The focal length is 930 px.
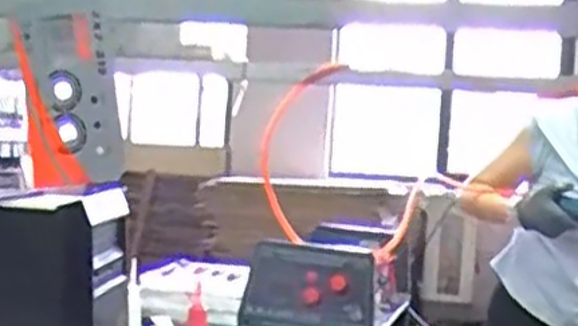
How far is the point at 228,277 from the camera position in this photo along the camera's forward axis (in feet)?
7.488

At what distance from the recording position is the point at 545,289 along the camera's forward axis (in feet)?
6.307

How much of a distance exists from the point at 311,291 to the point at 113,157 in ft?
1.978

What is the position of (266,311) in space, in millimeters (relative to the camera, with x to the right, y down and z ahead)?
(-33, 212, 1324)

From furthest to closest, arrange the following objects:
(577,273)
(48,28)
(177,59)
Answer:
(577,273) → (177,59) → (48,28)

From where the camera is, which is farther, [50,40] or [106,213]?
[106,213]

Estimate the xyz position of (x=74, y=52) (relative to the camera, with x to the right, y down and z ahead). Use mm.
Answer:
(-183, -94, 783)

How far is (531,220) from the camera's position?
1.878 metres

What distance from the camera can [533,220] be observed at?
6.161 ft

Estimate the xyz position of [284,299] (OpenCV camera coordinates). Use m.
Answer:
(-0.006, 0.194, 1.321)

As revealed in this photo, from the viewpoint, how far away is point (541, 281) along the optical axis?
1.923 m

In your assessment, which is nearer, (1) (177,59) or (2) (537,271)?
(1) (177,59)

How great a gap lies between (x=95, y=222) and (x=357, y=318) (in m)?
0.422

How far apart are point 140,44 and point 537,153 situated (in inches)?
40.51

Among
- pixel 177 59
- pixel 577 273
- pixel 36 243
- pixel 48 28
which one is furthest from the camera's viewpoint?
pixel 577 273

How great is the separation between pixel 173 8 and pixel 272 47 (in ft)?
1.520

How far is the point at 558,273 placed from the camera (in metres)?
1.896

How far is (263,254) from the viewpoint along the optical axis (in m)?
1.312

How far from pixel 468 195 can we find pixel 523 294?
233mm

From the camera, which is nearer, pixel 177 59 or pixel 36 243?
pixel 36 243

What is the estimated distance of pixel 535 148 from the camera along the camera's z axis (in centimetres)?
191.9

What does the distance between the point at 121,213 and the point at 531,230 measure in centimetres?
102.1

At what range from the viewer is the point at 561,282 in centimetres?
190.5
